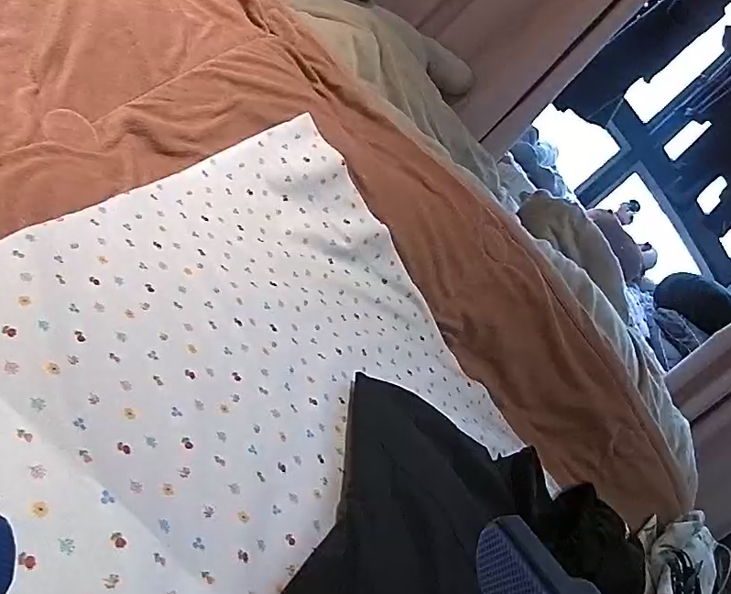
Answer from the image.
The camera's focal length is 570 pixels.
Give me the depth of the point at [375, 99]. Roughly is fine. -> Approx. 75 cm.
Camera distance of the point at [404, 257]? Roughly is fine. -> Approx. 67 cm.
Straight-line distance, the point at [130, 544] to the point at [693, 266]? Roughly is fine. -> Approx. 266 cm.
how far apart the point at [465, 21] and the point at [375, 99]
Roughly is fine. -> Approx. 74 cm.
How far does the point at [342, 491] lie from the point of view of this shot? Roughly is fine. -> Approx. 37 cm.
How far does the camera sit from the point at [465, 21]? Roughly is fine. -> Approx. 130 cm.
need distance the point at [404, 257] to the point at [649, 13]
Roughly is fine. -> Approx. 160 cm.
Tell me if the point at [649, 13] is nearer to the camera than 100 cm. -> No.
